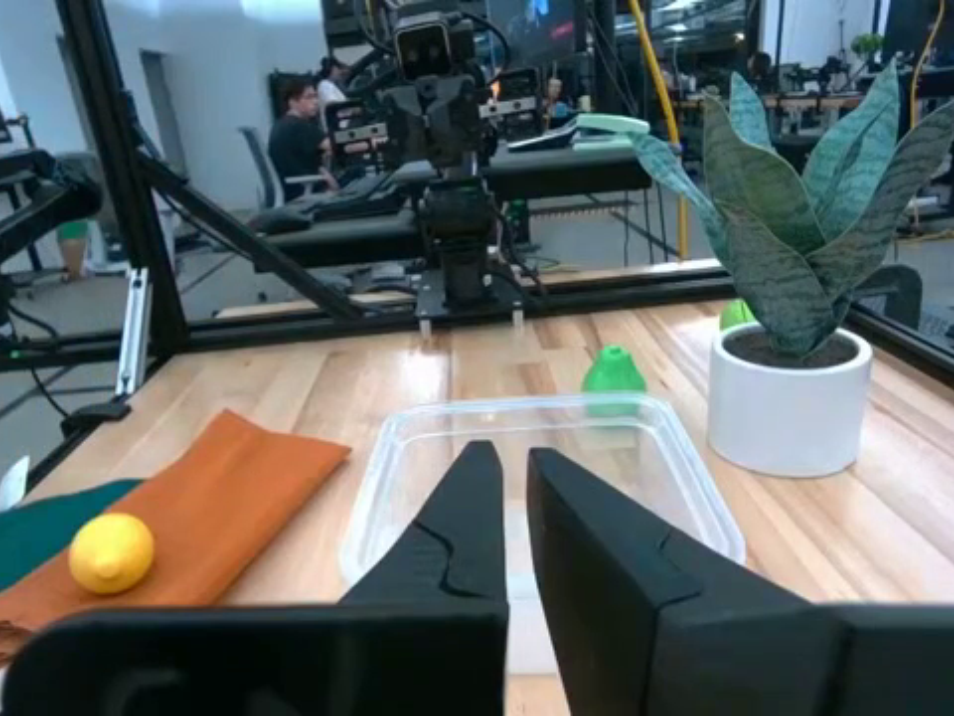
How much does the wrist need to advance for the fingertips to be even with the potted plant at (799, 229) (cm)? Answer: roughly 27 centimetres
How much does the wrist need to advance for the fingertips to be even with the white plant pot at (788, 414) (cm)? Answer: roughly 26 centimetres
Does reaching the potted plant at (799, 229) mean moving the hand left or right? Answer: right
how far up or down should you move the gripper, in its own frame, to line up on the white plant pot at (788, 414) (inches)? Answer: 4 inches down
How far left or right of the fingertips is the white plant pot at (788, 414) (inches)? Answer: 8 inches right
